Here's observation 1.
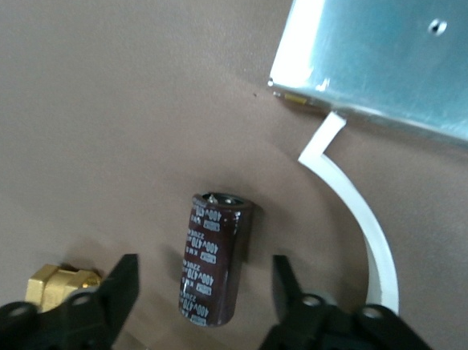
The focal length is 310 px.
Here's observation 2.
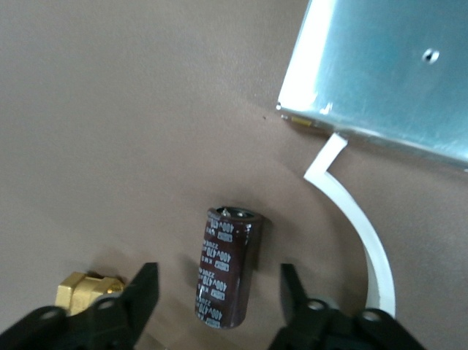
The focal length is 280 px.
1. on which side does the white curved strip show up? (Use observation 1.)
Right.
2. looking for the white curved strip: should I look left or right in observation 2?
Right.
